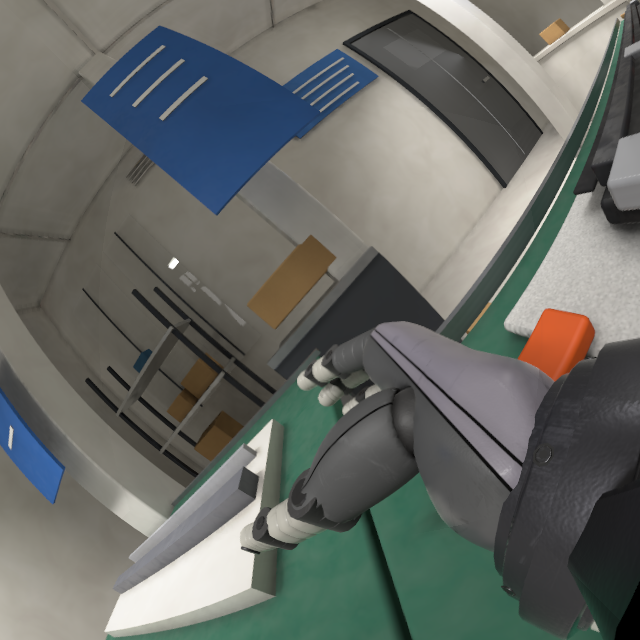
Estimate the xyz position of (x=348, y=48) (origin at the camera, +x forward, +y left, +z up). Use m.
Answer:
(2.161, -0.328, 3.126)

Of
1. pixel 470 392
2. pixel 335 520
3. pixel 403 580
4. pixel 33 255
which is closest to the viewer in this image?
pixel 470 392

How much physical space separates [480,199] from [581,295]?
10.257 feet

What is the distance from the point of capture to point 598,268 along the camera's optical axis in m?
0.165

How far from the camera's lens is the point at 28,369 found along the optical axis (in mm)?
875

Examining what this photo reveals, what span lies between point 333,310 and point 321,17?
380.1 centimetres

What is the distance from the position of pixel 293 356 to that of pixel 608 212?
117.1cm

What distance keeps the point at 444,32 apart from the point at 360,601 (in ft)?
16.305

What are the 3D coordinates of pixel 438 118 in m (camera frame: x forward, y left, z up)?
(2.381, -1.318, 2.241)

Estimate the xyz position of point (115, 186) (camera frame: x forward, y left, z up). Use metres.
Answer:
(2.226, 2.193, 1.432)

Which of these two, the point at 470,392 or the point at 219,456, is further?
the point at 219,456

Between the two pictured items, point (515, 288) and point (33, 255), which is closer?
point (515, 288)

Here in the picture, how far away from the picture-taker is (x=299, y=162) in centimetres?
237.8

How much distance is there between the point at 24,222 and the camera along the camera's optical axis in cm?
145.8

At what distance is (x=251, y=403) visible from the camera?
270.8 cm

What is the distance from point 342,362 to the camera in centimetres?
15.2

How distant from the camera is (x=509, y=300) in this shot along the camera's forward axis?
0.972ft

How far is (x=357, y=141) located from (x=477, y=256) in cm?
158.5

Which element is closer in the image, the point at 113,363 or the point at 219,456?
the point at 219,456

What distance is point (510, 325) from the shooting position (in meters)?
0.243

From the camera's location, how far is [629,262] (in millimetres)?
131

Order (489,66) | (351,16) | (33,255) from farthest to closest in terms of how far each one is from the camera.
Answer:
(489,66)
(351,16)
(33,255)

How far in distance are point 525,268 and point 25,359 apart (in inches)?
76.26
